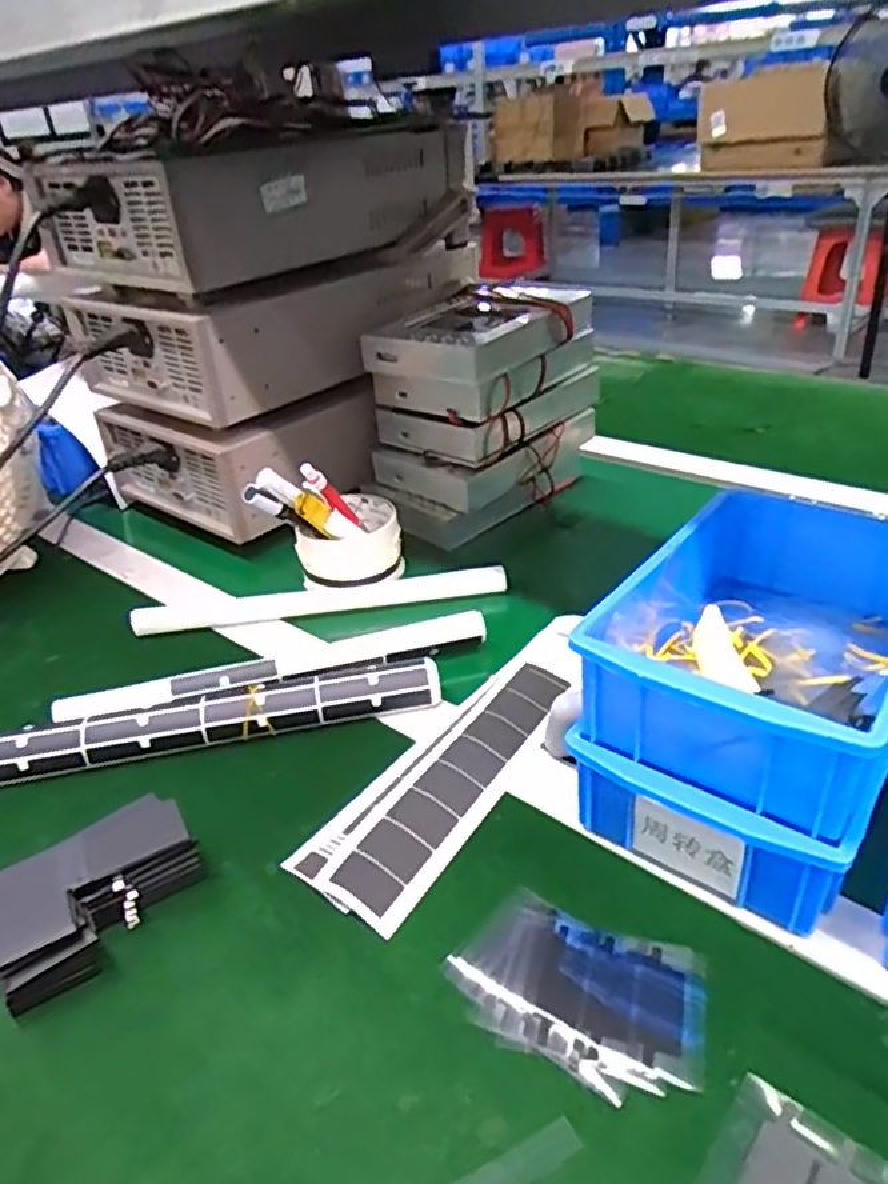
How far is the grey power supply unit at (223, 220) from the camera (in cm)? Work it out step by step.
Edges: (49, 236), (466, 192)
Real span ≈ 38.6 cm
Span in the image = √((466 − 49)² + (236 − 192)²) = 419 px
Focal length ≈ 790 px
Distance = focal length × real span / span in the image = 790 × 38.6 / 419 = 72.8 cm
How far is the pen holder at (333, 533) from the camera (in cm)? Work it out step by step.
Edges: (248, 505), (393, 506)
Real span ≈ 11.9 cm
Span in the image = √((393 − 248)² + (506 − 505)²) = 145 px
Distance = focal length × real span / span in the image = 790 × 11.9 / 145 = 64.8 cm
